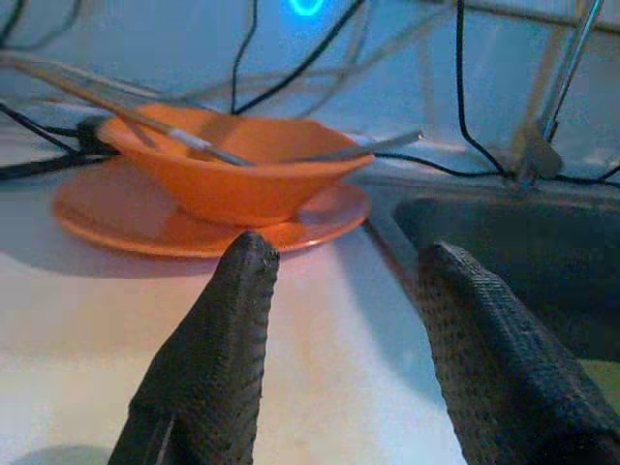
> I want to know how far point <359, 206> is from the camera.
12.5in
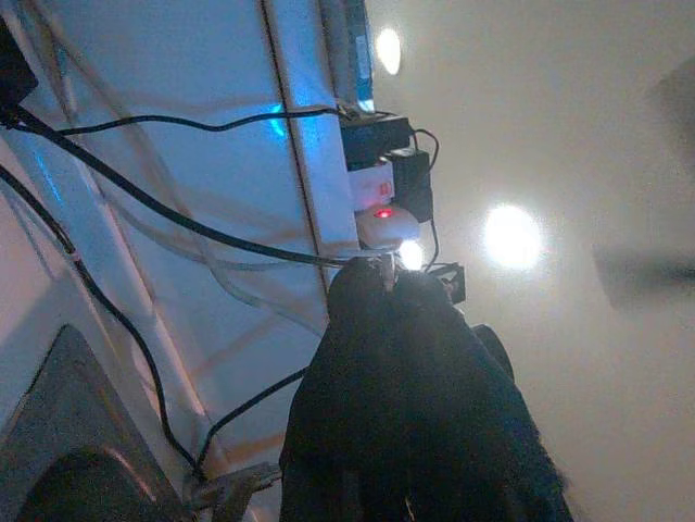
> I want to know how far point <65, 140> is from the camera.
10.8in
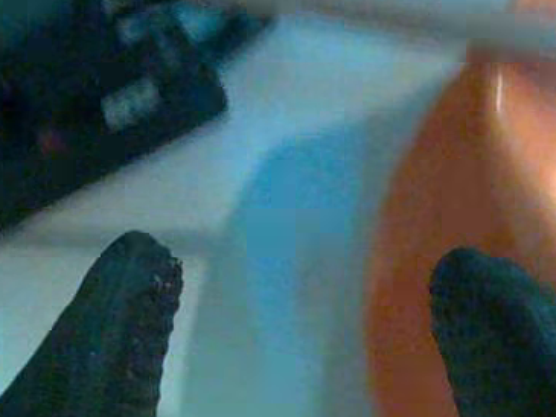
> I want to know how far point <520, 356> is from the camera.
2.9in
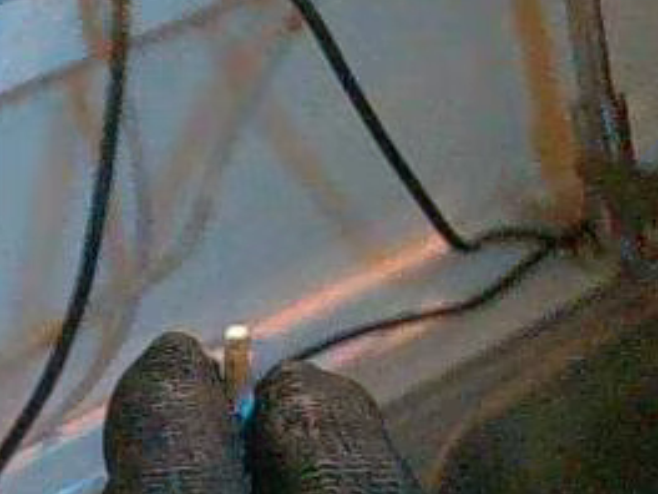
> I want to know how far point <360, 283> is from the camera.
22.3in
